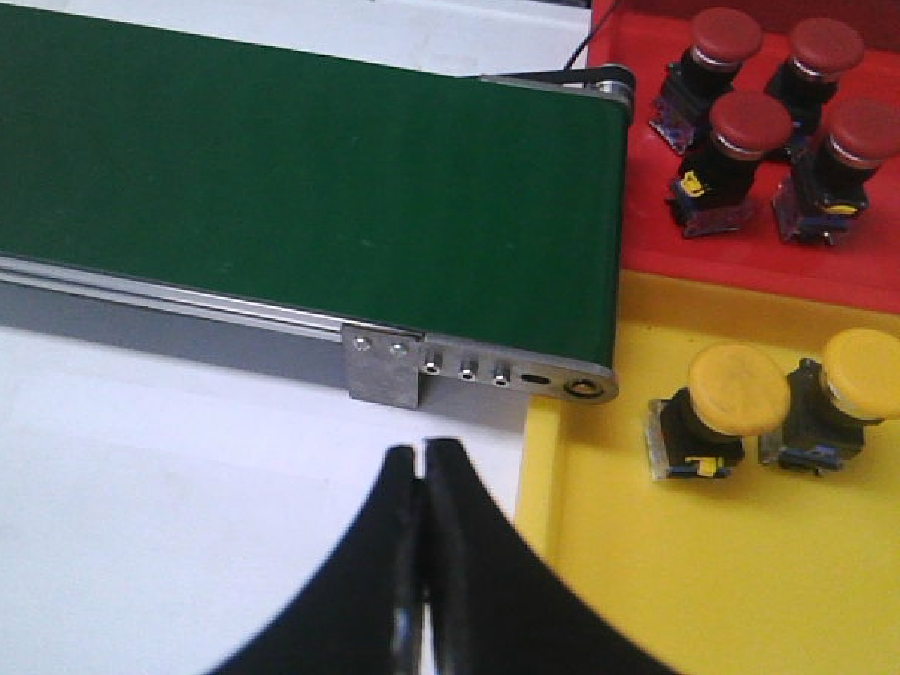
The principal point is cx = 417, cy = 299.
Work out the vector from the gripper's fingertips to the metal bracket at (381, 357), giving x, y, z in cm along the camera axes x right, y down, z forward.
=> (-1.9, -0.7, 19.7)
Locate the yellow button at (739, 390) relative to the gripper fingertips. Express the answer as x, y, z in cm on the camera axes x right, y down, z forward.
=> (11.7, 0.2, 16.0)
